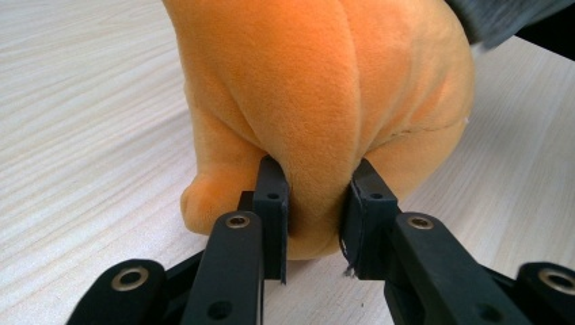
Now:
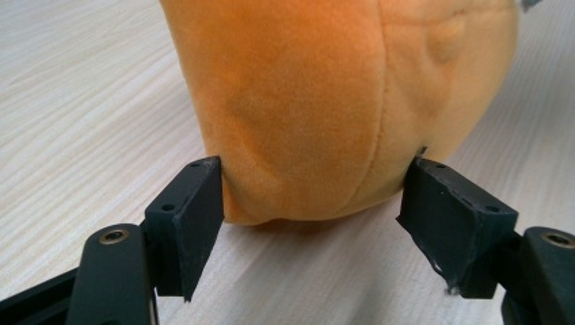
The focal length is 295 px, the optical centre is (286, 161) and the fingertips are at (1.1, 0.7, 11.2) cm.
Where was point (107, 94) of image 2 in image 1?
[94, 84]
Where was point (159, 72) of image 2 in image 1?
[149, 71]
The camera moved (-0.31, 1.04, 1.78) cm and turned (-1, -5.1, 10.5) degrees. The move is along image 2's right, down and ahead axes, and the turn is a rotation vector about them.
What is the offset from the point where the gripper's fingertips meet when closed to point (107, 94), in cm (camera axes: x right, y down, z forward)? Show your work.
In image 1: (94, 84)
Lens distortion: small
With the camera's turn undone = (94, 84) rotated by (1, 5.1, -10.5) degrees = (118, 115)
Shift in y = 115 − 94 = 21 px
Pixels from centre = 115 − 161 = -46 px
Depth = (focal length × move down − pixels from centre × move ahead) ÷ shift = (295 × 1.04 − (-46) × 1.78) ÷ 21 = (306.8 − (-81.88)) ÷ 21 = 388.68 ÷ 21 = 18.5 cm
Right of the camera = (x − centre x) × depth ÷ focal length = (107 − 286) × 18.5 ÷ 295 = -11.2 cm
Down from the camera = (y − centre y) × depth ÷ focal length = (94 − 161) × 18.5 ÷ 295 = -4.2 cm
Offset = (right, down, depth) − fingertips = (-11.2, -4.2, 18.5) − (1.1, 0.7, 11.2) = (-12.3, -4.9, 7.3) cm
Would the fingertips close on that exact spot? no
